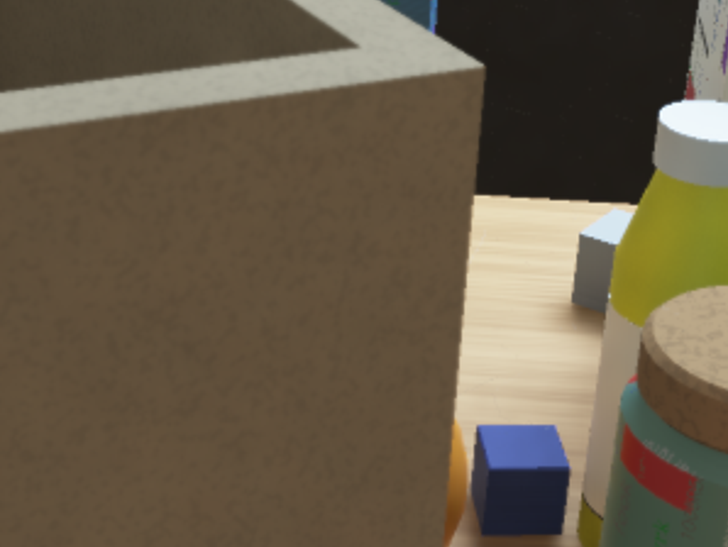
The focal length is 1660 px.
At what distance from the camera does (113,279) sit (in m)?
0.223

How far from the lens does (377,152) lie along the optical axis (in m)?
0.235

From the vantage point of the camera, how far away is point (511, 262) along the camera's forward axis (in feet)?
2.250

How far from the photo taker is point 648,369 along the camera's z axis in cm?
35.8

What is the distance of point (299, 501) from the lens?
25.6 cm
